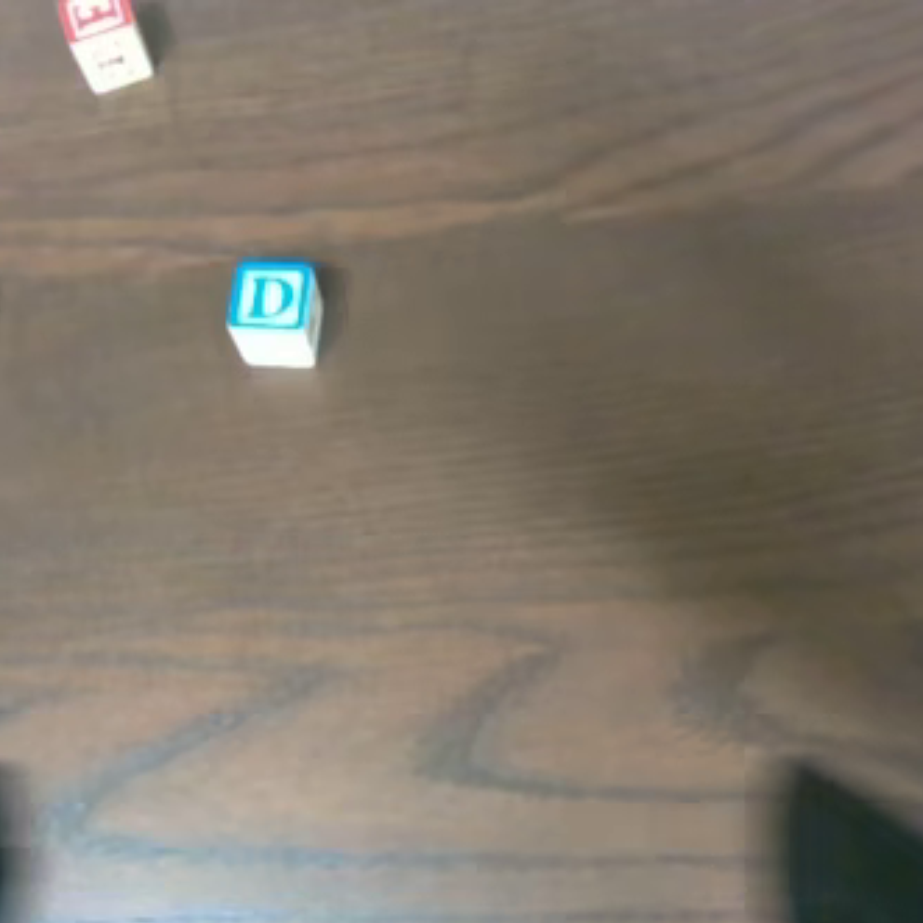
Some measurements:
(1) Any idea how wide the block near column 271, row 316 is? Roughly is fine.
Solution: Close to 4 centimeters.
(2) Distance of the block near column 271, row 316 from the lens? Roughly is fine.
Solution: Roughly 35 centimeters.
